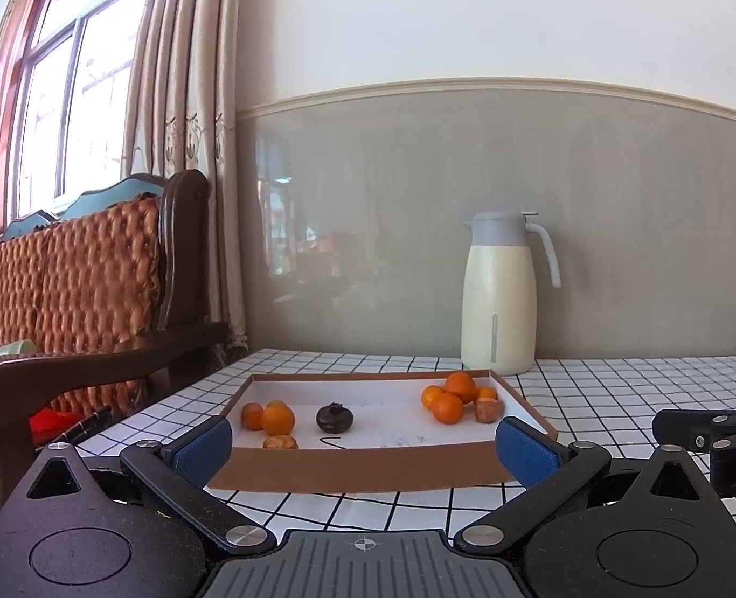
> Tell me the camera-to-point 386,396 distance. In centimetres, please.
About 53.9 cm.
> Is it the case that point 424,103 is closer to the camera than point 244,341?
Yes.
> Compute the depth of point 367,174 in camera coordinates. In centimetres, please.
About 82.2 cm.
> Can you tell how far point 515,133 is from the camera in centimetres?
About 73.5 cm.
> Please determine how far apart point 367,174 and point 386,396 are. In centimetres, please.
About 48.6 cm.
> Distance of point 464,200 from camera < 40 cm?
No.
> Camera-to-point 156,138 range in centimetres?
About 83.9 cm.
